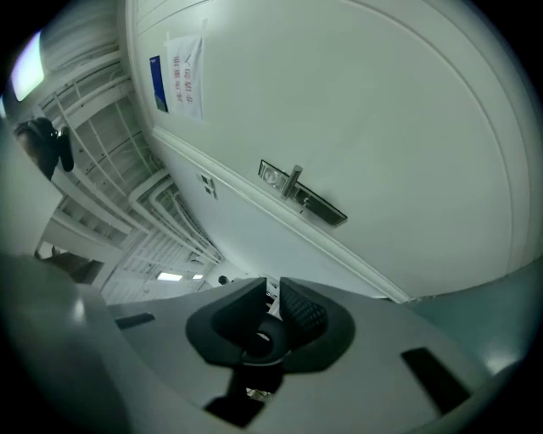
Okay, the point at <212, 292> versus the point at <325, 199>: which one's closer to the camera?
=> The point at <212, 292>
What is the depth value of the point at <267, 100> in millimetres? A rough figure will do.
=> 249 mm
Which is the more faraway one, the point at <298, 124> or the point at <349, 230>?
=> The point at <349, 230>
